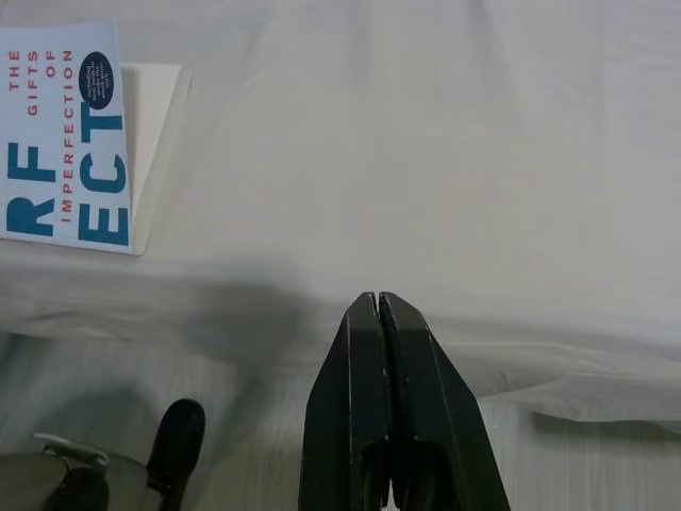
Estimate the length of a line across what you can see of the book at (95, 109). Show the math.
Real size ~ 14.7 cm
Edge pixels: (95, 22), (95, 248)
Apparent size = 248 - 22 = 226 px
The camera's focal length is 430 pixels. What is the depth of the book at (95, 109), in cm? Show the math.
Depth = focal length * real size / apparent size = 430 * 14.7 / 226 = 28.0 cm
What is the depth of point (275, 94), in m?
0.32
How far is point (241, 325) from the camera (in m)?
0.32
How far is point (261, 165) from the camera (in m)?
0.30
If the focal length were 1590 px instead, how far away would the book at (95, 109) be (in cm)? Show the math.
Depth = focal length * real size / apparent size = 1590 * 14.7 / 226 = 103.4 cm
